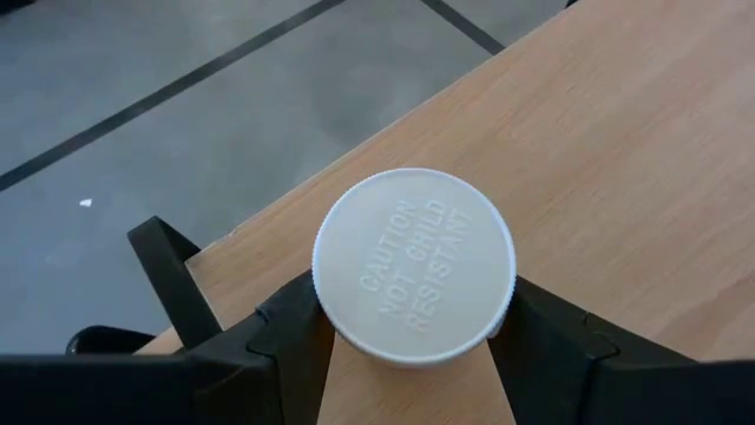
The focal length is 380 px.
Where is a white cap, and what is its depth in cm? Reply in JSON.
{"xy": [415, 263], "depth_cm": 8.8}
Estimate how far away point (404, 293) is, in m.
0.085
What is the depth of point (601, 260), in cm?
15.2
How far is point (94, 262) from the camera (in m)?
1.275
